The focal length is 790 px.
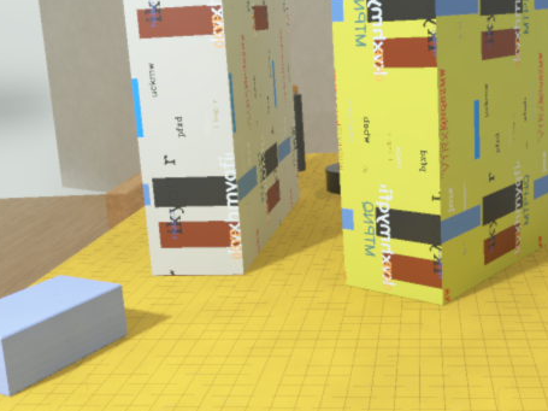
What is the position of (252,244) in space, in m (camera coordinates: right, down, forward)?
(-0.013, 0.024, 0.494)

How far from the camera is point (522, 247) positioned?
0.460 meters

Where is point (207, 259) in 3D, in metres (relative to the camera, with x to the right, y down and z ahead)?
(-0.039, 0.032, 0.473)

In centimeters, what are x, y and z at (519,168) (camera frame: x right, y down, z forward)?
(14.1, -2.1, 44.7)

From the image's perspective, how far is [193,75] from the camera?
44.8 centimetres

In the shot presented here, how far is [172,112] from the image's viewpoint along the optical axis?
17.94 inches

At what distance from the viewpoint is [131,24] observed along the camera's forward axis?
1.471ft

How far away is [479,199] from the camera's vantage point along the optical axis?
41.6 cm

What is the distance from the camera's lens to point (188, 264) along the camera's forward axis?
1.562ft

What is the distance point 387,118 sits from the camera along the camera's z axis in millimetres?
397

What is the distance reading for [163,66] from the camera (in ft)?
1.478

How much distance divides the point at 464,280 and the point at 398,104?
0.100 metres

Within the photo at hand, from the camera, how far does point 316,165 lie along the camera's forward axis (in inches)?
31.69
